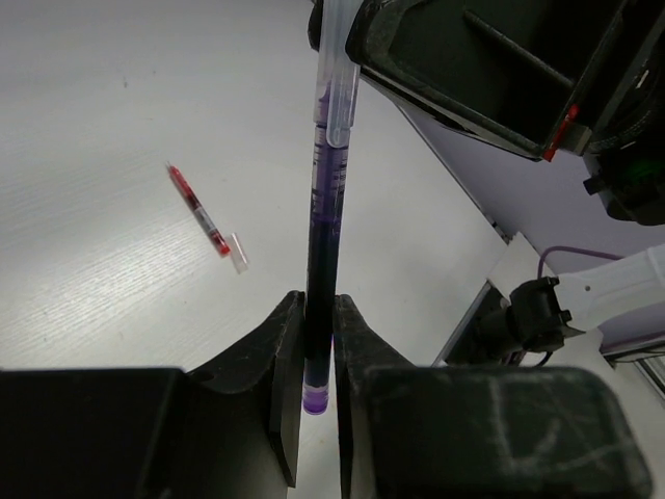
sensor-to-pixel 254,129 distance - 0.549 m
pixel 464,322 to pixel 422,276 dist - 0.095 m
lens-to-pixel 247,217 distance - 0.482 m
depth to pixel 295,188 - 0.544 m
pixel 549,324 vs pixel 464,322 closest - Pixel 549,324
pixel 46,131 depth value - 0.396 m
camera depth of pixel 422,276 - 0.606 m
